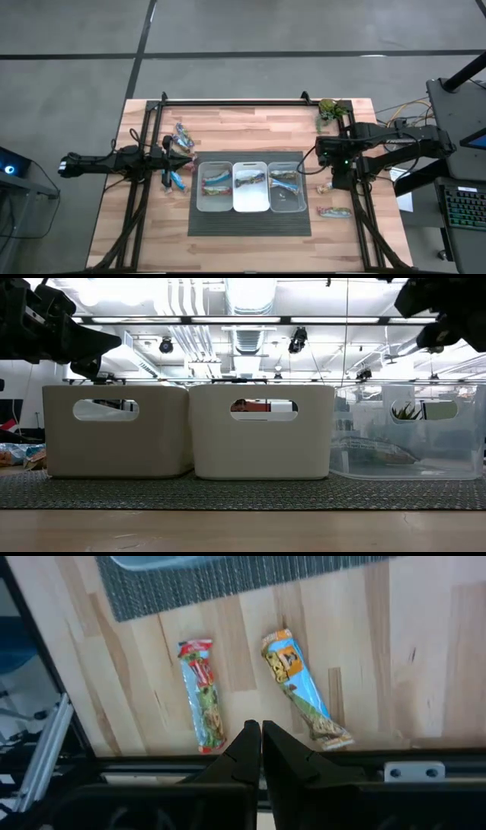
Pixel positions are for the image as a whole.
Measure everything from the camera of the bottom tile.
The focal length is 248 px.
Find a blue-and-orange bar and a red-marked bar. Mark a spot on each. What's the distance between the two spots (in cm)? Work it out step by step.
Blue-and-orange bar: at (305, 689), depth ≈ 23.9 cm
Red-marked bar: at (202, 693), depth ≈ 26.3 cm
Difference across the image ≈ 10.4 cm
Depth difference = 26.3 − 23.9 = 2.4 cm
Total distance = √(difference across the image² + depth difference²) = √(10.4² + 2.4²) = 10.7 cm
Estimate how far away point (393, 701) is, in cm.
24.0
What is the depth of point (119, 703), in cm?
33.1
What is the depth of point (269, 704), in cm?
27.6
